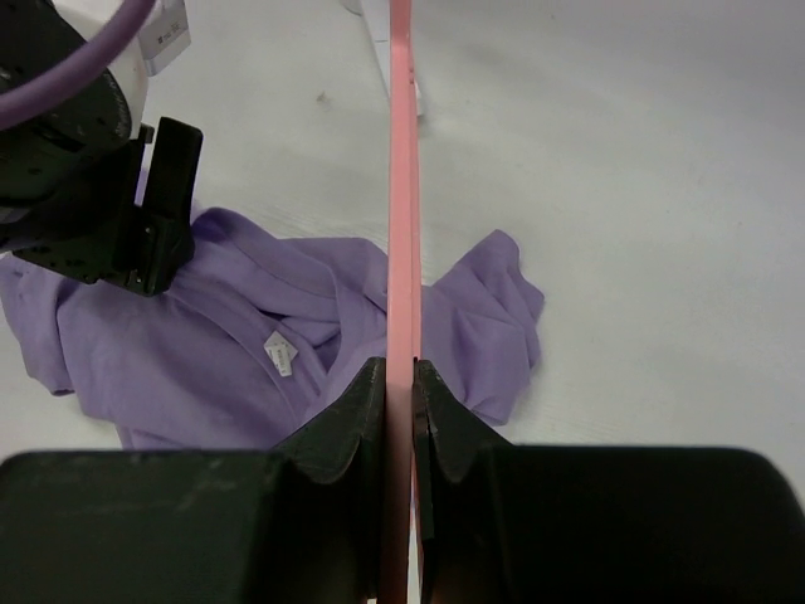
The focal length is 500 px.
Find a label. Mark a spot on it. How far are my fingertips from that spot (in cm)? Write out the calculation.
Where the fingertips would meet: at (398, 369), depth ~ 14.9 cm
Label: at (281, 351), depth ~ 37.4 cm
Forward = object depth - fingertip depth = 37.4 - 14.9 = 22.5 cm
Right of the fingertips ~ -8.8 cm
Down from the fingertips ~ 1.8 cm
Distance = sqrt(forward**2 + right**2 + down**2) = sqrt(22.5**2 + (-8.8)**2 + 1.8**2) = 24.2 cm
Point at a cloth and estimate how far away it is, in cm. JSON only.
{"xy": [174, 365], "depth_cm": 34.4}
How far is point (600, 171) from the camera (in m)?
0.426
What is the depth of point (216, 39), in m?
0.524
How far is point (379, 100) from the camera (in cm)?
47.5
